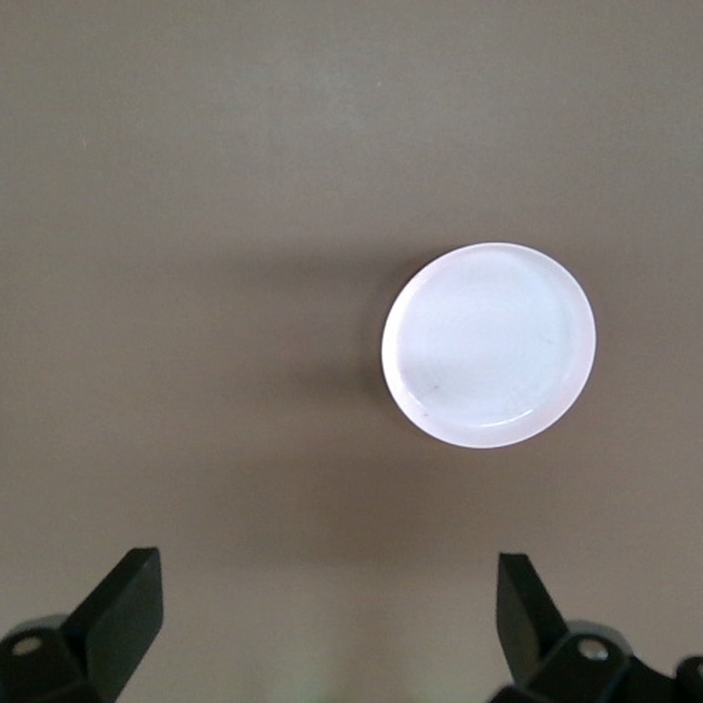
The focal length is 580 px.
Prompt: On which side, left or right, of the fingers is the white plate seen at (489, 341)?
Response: Right.

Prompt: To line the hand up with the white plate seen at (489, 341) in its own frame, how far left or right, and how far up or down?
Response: 11.8 cm right, 3.4 cm up.

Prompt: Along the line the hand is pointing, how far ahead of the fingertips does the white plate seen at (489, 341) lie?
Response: About 35.3 cm.

